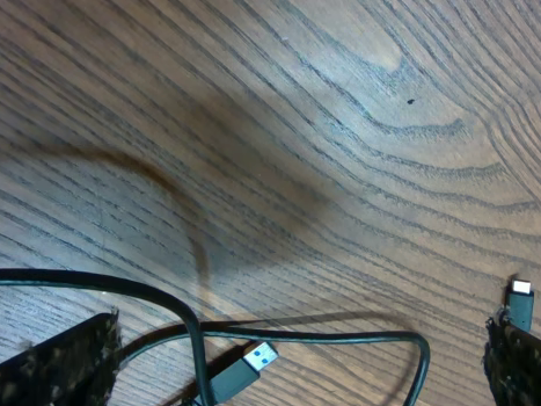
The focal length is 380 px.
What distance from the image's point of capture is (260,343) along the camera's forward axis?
173mm

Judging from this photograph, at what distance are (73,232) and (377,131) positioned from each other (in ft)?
0.40

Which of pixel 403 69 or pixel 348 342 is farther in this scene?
pixel 348 342

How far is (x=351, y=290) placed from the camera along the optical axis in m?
0.17

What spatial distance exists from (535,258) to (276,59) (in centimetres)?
16.1

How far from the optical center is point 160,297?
16.0 cm

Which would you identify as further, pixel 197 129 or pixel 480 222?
pixel 480 222

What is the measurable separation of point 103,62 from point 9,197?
0.06 m

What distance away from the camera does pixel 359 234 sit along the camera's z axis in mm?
162

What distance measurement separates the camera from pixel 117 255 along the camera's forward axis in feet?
0.50

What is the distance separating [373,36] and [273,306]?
0.12m

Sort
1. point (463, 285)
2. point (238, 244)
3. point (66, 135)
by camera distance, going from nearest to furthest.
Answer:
point (66, 135) → point (238, 244) → point (463, 285)

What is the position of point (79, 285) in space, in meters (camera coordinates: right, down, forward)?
(-0.074, 0.033, 0.155)

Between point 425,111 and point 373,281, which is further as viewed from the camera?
point 373,281

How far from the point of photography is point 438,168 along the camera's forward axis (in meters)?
0.15

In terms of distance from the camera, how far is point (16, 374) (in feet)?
0.22

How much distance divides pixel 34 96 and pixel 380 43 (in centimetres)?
12.0

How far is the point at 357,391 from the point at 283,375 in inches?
1.74

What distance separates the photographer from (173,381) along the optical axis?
0.580 ft

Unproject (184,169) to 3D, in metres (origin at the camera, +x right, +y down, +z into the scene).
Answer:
(-0.031, -0.012, 0.144)

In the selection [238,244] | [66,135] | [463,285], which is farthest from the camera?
[463,285]

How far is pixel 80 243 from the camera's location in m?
0.15

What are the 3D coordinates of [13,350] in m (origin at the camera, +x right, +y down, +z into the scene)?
(-0.104, 0.060, 0.162)
